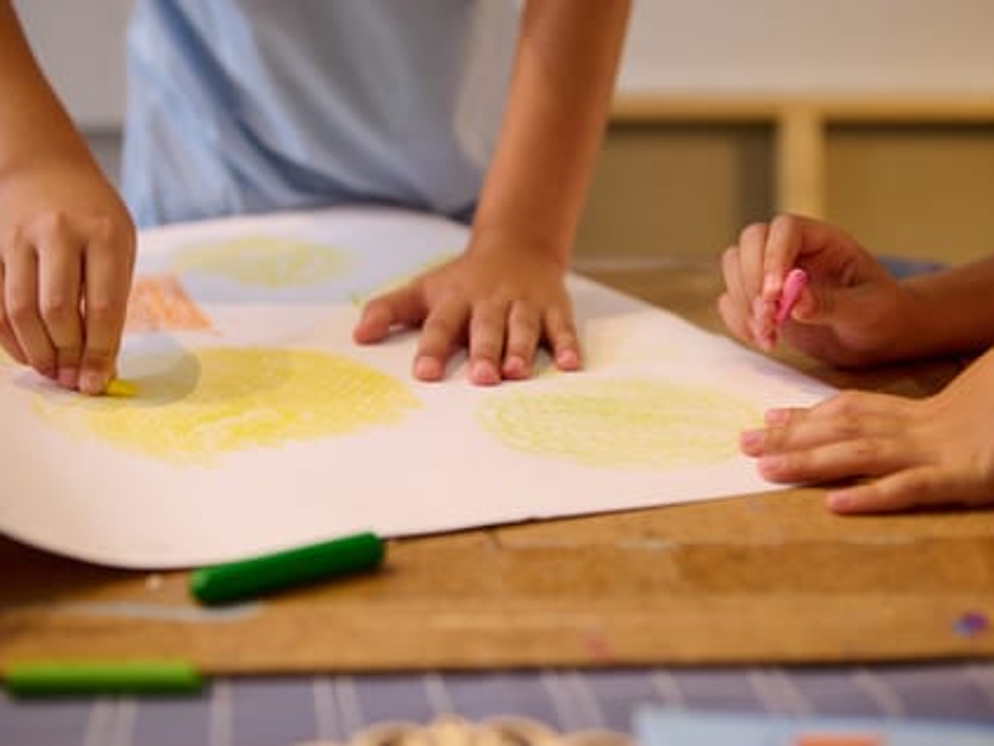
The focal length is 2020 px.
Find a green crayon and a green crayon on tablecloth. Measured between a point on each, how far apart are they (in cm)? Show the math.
Green crayon: at (287, 568), depth ≈ 78.2 cm
Green crayon on tablecloth: at (101, 679), depth ≈ 71.4 cm
Difference in the image plane ≈ 6.8 cm
Depth difference = 78.2 - 71.4 = 6.8 cm
Total distance = sqrt(difference in the image plane^2 + depth difference^2) = sqrt(6.8^2 + 6.8^2) = 9.6 cm
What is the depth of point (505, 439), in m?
0.93
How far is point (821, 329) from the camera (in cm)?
108.0
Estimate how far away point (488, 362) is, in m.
1.03
